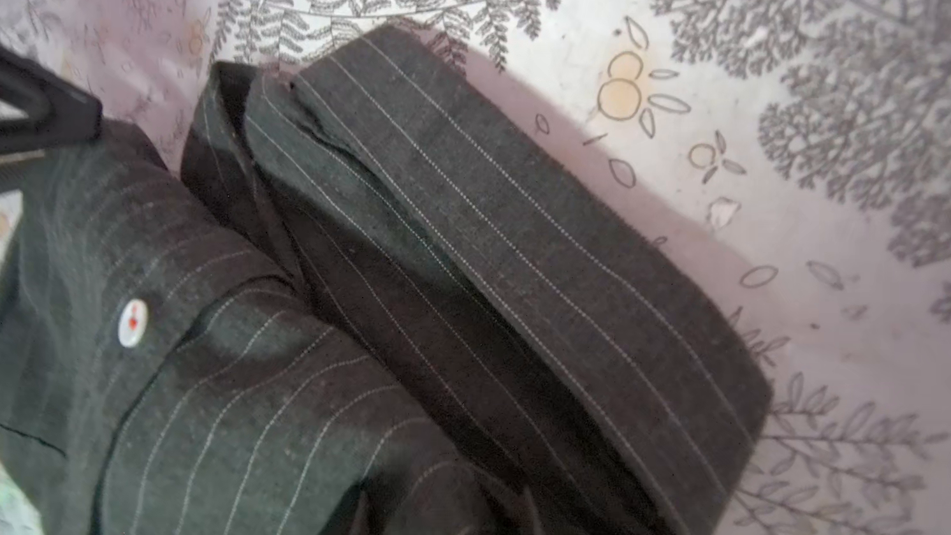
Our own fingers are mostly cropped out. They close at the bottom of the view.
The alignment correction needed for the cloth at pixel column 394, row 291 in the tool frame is 13 millimetres left and 24 millimetres up.
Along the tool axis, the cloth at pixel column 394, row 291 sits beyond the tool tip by 51 millimetres.
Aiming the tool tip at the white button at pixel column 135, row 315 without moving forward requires 84 millimetres left and 23 millimetres up.
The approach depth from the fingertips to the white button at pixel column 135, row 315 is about 40 millimetres.
